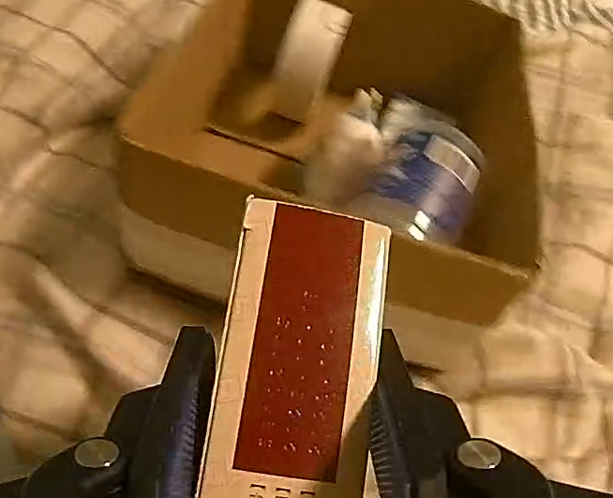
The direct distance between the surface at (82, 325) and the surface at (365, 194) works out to 16cm.
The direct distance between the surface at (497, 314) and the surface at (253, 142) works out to 20cm.
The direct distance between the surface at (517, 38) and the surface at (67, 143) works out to 30cm.
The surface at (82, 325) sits 26cm from the camera.
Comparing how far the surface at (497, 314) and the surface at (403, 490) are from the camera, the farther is the surface at (497, 314).
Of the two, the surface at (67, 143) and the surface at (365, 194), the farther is the surface at (67, 143).
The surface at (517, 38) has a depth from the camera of 33cm.
